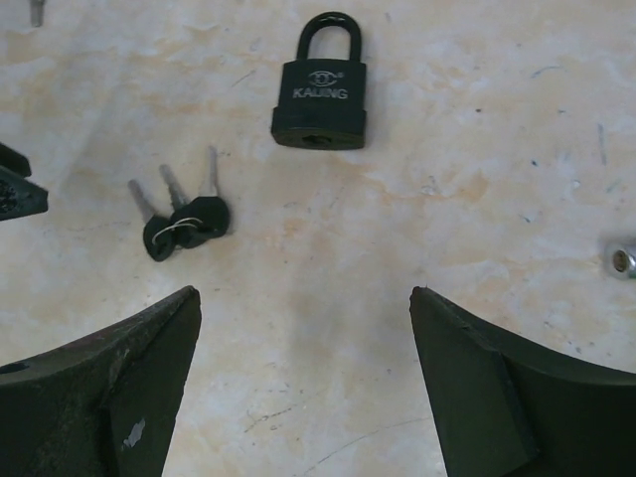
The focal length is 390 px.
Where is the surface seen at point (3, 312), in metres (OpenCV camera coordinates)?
(-0.223, 0.050, 0.273)

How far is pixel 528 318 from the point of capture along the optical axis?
21.9 centimetres

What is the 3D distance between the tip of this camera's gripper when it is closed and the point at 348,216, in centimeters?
10.3

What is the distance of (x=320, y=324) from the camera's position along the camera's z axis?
0.779 ft

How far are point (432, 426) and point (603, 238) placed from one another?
144 mm

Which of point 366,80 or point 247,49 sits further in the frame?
point 247,49

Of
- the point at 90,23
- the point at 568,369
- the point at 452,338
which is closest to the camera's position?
the point at 568,369

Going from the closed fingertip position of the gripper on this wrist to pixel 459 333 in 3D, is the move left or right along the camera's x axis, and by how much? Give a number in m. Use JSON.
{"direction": "right", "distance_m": 0.041}

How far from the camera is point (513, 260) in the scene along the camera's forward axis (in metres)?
0.224

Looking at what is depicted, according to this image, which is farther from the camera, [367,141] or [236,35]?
[236,35]

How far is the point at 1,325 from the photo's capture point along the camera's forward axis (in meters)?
0.272

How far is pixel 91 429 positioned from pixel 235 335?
17.1 cm

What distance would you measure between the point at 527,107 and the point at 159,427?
0.821ft

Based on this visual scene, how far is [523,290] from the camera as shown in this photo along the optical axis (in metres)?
0.222

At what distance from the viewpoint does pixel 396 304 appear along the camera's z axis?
232 mm

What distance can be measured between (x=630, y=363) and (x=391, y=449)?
139 mm

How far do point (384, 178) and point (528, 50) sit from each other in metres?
0.118

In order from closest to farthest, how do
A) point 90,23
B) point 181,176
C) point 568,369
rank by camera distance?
1. point 568,369
2. point 181,176
3. point 90,23

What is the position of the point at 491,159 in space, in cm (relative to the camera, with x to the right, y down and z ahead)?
(10.4, -5.0, 23.3)

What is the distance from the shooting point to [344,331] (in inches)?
9.24

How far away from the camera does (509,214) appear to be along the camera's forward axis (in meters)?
0.228

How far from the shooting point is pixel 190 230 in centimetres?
24.4

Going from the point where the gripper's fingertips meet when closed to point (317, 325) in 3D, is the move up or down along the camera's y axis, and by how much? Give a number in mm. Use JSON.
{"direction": "down", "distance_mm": 31}

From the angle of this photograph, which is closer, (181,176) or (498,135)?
(498,135)

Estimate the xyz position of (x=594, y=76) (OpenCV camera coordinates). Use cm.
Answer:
(16.5, -9.9, 22.9)

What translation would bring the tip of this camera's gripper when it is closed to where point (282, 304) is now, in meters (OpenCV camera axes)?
(-0.018, 0.019, 0.093)

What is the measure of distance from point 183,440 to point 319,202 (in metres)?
0.172
